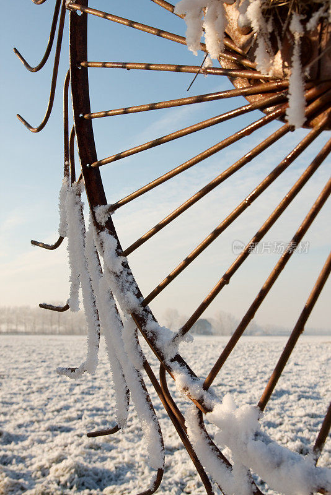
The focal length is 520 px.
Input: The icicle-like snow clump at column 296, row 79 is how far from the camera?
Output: Around 0.852 m
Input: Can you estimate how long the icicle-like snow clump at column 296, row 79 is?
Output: Around 0.188 m
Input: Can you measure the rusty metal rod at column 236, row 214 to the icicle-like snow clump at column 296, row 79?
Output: Around 0.270 m
